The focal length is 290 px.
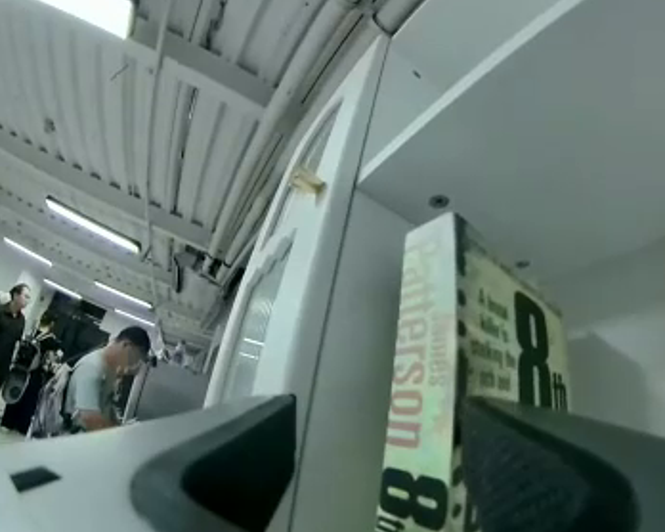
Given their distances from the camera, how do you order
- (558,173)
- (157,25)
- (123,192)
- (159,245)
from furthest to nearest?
(159,245) > (123,192) > (157,25) > (558,173)

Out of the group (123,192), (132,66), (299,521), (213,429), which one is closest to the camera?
(213,429)

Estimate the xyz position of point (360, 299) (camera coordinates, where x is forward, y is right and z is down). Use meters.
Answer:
(0.173, 0.017, 0.020)

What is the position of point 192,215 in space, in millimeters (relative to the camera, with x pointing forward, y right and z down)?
(2780, -1423, -499)

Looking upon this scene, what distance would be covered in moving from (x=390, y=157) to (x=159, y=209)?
10.441ft

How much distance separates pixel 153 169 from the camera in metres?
2.264

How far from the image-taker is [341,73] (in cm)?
95.9

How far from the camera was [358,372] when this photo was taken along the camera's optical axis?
156mm

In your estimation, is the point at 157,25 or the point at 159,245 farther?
the point at 159,245

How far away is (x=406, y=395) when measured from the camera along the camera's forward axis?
11.7 cm

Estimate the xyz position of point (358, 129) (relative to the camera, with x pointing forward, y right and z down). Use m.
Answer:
(0.231, 0.020, -0.117)

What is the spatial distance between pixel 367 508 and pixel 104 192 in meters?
3.456

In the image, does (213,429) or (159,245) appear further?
(159,245)

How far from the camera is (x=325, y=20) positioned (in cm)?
79.2

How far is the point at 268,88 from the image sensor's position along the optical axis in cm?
141.6

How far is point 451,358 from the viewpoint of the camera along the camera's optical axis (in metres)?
0.106

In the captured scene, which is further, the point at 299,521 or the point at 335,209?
the point at 335,209

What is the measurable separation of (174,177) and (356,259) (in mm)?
2634

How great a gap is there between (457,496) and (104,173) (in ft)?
11.318

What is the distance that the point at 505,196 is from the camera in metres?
0.179

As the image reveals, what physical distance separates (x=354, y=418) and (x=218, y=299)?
3874mm

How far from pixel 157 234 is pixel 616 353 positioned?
3.821 metres

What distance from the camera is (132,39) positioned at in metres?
1.090
